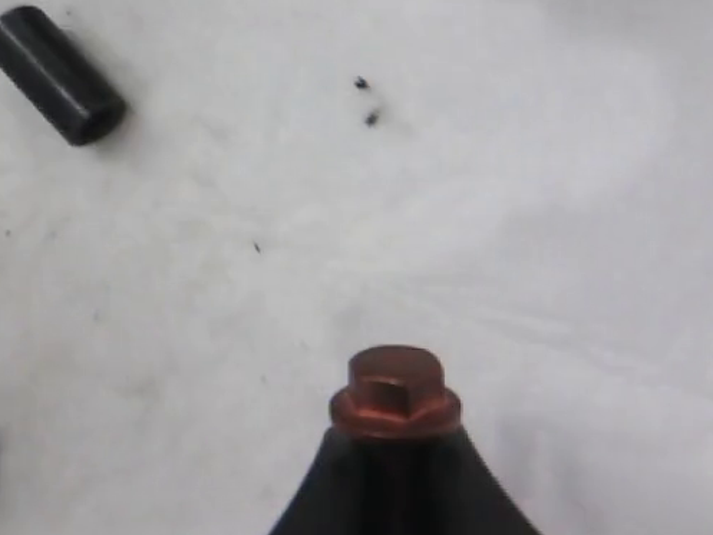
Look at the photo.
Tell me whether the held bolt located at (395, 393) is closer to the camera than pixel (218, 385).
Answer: Yep
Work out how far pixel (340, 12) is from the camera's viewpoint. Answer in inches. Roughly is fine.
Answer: It's roughly 8 in from the lens.
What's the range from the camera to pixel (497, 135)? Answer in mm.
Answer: That's 194 mm.
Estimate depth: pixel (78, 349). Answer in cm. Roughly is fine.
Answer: Roughly 20 cm from the viewpoint.
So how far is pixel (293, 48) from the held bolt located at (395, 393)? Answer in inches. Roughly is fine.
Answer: Just about 5 in.
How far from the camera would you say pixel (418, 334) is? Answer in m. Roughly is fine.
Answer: 0.20 m or so.
